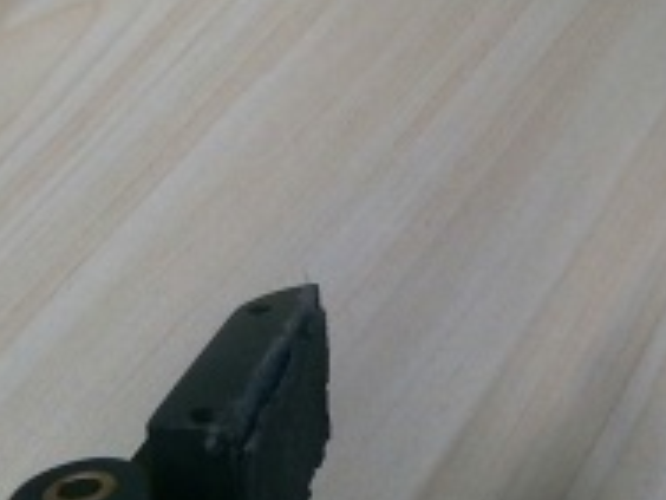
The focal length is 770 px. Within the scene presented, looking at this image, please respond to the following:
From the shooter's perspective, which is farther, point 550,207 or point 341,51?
point 341,51

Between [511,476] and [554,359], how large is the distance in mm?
24

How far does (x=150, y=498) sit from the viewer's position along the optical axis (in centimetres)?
7.0

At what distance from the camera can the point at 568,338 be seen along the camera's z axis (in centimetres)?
14.2

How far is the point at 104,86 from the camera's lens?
187 mm

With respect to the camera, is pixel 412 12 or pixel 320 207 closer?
pixel 320 207

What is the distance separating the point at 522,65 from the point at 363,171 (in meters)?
0.04

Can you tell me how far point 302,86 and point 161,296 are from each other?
2.24 inches

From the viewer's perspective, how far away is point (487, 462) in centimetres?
13.4

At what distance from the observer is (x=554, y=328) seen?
144 millimetres

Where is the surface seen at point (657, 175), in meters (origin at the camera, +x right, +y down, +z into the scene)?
(0.069, -0.016, 0.156)

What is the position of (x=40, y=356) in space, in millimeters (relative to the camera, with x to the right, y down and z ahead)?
(-55, 21, 157)

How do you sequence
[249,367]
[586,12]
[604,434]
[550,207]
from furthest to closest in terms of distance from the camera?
[586,12] > [550,207] > [604,434] > [249,367]

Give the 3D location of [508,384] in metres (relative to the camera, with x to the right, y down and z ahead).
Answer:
(0.033, 0.025, 0.140)

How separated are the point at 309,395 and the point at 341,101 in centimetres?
9.7

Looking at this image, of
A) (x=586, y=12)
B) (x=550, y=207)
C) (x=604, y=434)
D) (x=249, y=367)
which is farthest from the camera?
(x=586, y=12)

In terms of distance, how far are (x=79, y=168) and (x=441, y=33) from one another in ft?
0.28

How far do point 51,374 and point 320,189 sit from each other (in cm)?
6.3

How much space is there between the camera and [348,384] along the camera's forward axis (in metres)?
0.14

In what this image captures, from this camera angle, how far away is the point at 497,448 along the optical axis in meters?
0.14

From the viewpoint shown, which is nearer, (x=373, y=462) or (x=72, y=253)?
(x=373, y=462)

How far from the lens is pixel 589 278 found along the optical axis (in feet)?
0.48

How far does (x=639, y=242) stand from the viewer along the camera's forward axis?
149mm
